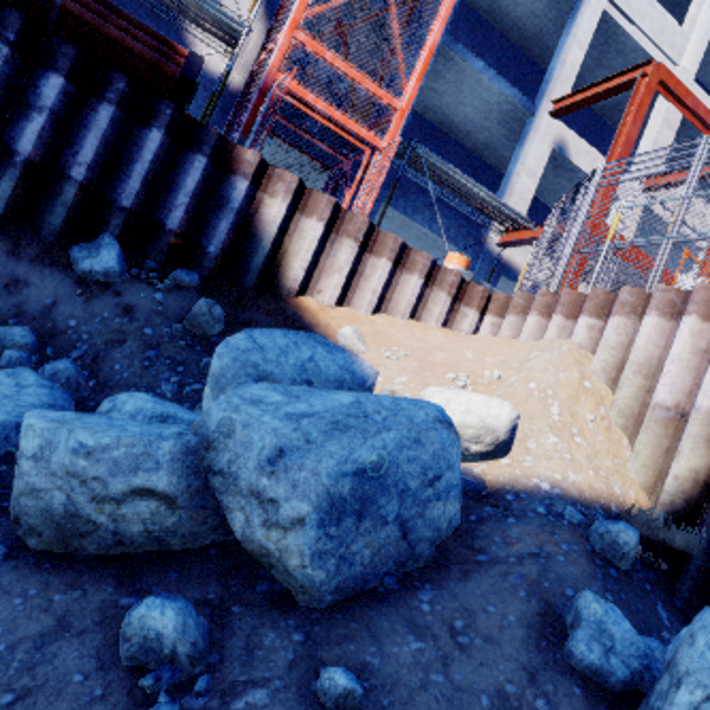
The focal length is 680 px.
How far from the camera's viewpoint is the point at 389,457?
12.2 feet

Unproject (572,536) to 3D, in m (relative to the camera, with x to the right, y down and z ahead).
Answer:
(1.57, 1.30, 4.62)

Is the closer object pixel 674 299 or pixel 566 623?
pixel 566 623

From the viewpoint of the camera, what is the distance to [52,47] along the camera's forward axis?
7616 mm

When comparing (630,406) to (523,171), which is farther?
(523,171)

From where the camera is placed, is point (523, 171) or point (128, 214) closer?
point (128, 214)

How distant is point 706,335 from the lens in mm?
6057

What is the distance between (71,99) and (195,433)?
17.5ft

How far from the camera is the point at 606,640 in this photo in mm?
3376

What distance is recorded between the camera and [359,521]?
3610mm

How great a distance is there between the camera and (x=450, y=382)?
7281 mm

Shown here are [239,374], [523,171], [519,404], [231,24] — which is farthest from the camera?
[523,171]

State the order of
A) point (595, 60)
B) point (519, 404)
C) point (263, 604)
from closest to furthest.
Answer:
point (263, 604) < point (519, 404) < point (595, 60)

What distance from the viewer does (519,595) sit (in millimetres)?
3797

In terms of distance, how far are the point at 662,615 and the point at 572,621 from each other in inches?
51.5

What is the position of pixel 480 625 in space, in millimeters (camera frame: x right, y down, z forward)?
(694, 1479, 3536)

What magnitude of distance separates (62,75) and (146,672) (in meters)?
6.49

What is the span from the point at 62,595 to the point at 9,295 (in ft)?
14.0

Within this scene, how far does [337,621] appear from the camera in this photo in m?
3.43

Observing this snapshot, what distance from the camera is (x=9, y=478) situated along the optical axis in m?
4.48

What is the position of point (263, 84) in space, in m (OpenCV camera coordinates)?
(-1.56, -4.89, 13.32)

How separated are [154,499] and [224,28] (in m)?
13.6

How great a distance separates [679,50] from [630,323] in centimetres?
1818
